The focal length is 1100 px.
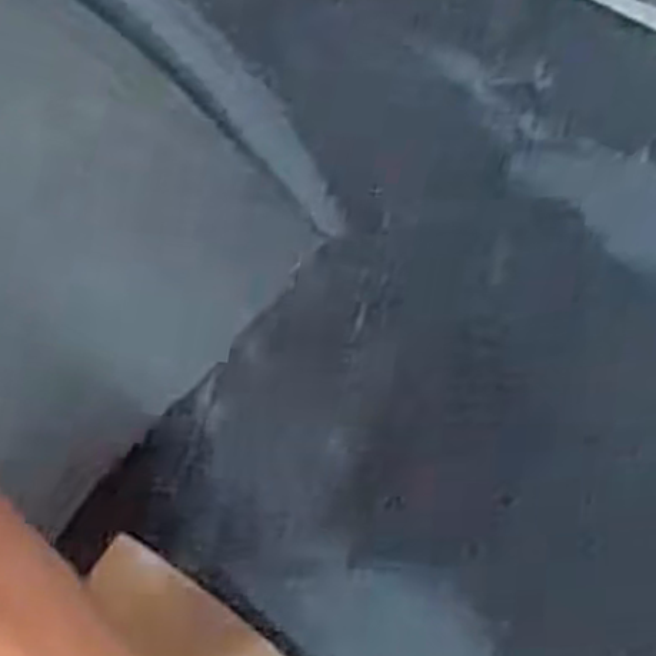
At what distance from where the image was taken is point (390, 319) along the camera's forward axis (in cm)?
53.1

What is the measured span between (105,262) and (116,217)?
0.025m

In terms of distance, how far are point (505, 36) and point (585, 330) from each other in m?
0.160

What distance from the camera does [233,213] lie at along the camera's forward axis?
1.845ft

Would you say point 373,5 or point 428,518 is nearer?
point 428,518

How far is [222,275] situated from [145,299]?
0.039 metres

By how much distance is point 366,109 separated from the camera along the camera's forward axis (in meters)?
0.568

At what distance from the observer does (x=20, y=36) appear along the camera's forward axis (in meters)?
0.619

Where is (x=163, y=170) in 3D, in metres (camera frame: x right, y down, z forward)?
(-0.084, -0.080, 0.577)

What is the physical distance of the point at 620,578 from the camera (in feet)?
1.488

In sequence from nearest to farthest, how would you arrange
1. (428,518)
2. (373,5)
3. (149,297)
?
(428,518) → (149,297) → (373,5)

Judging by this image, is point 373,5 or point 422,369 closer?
point 422,369

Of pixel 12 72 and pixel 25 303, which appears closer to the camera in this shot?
pixel 25 303

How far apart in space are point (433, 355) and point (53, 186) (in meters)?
0.217

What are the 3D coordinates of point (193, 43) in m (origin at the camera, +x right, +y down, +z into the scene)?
(-0.072, -0.153, 0.610)

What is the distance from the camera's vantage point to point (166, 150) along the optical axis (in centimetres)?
58.2

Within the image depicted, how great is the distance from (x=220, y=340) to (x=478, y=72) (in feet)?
0.617

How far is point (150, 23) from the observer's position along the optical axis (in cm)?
61.8

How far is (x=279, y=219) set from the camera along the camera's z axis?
558 millimetres

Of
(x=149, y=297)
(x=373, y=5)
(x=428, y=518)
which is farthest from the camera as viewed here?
(x=373, y=5)

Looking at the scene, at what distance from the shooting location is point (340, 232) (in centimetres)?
55.1

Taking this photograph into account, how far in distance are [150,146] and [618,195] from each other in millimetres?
240

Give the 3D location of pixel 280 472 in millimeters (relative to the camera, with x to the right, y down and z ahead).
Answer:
(-21, 65, 493)
